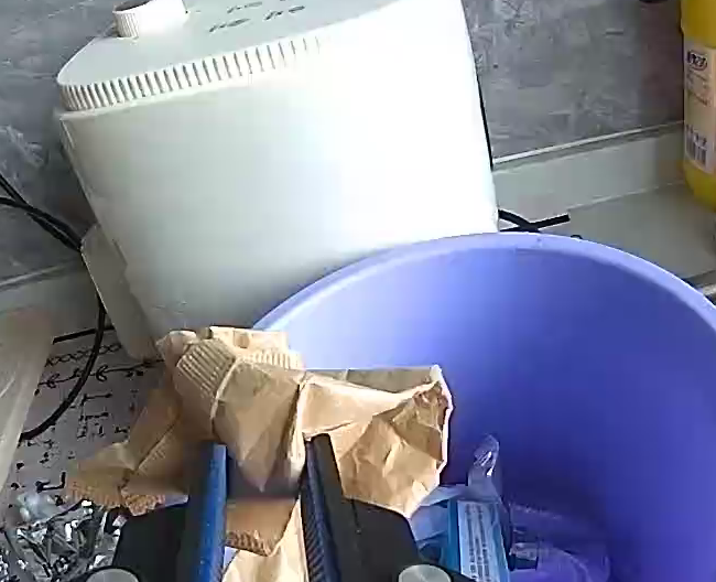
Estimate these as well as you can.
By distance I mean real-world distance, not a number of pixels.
| spatial distance the spot at pixel [375, 519] to the spot at pixel [329, 248] | 20 cm. |
| range to the spot at pixel [358, 402] | 13 cm. |
| the spot at pixel [375, 519] camera range | 9 cm. |
